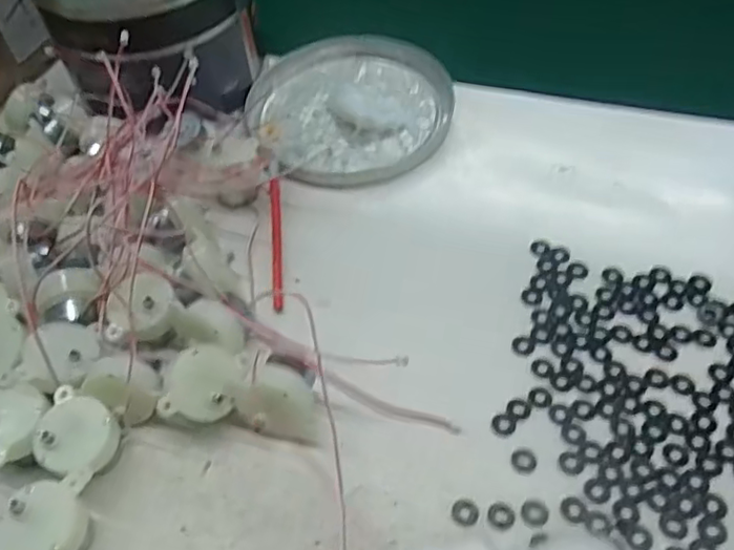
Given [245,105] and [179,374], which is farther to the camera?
[245,105]

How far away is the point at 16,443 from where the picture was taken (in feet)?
0.899

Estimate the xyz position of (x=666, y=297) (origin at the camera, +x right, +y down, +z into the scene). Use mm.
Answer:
(146, 11, 326)

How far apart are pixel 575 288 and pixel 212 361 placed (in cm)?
18.1

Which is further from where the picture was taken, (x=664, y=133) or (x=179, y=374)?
(x=664, y=133)

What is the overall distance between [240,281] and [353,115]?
0.134m

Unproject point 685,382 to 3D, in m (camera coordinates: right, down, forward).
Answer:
(0.142, 0.048, 0.298)

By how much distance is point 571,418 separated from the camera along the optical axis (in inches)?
11.48

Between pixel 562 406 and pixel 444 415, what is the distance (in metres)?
0.052

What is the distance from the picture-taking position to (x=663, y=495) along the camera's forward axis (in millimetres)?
268

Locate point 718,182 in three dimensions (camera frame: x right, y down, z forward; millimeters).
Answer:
(192, -51, 364)

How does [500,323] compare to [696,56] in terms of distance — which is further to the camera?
[696,56]

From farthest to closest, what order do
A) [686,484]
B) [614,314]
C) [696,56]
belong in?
1. [696,56]
2. [614,314]
3. [686,484]

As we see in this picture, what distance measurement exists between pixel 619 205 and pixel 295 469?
223mm

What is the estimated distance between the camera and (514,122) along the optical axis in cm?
40.8

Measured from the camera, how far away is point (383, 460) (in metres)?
0.285

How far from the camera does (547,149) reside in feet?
1.293

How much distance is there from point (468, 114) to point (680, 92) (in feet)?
2.306

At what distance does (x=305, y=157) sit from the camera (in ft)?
1.293

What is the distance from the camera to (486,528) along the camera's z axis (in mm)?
265

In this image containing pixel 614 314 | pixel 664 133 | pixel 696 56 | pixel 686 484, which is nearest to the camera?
pixel 686 484

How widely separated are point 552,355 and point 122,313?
20.2cm

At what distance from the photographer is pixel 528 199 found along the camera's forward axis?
372 millimetres
